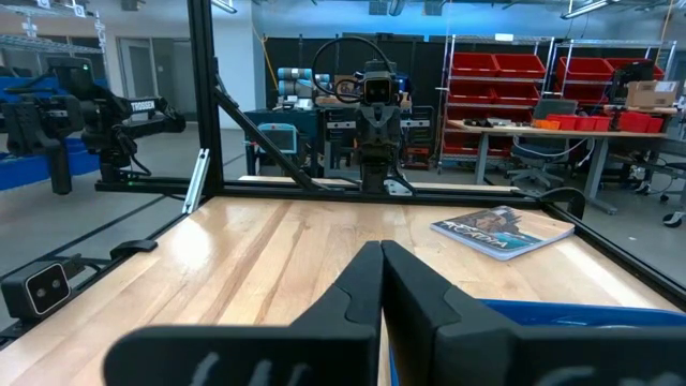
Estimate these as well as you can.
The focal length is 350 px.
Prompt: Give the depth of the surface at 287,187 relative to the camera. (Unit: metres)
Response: The estimated depth of the surface at 287,187 from the camera is 0.79 meters.

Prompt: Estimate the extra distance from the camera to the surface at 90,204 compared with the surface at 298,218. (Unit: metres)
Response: The camera's distance to the surface at 90,204 is greater than its distance to the surface at 298,218 by 2.46 meters.

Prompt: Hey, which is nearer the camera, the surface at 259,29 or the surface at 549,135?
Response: The nearer to the camera, of the surface at 259,29 and the surface at 549,135, is the surface at 549,135.

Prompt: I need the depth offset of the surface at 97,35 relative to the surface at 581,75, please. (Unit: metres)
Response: Subtracting the depth of the surface at 581,75 from that of the surface at 97,35 gives 0.65 meters.

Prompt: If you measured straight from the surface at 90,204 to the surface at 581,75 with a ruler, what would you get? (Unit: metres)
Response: The surface at 90,204 and the surface at 581,75 are 5.14 meters apart.

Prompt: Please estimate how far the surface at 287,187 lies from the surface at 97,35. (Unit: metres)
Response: The 3D distance between the surface at 287,187 and the surface at 97,35 comes to 5.14 meters.

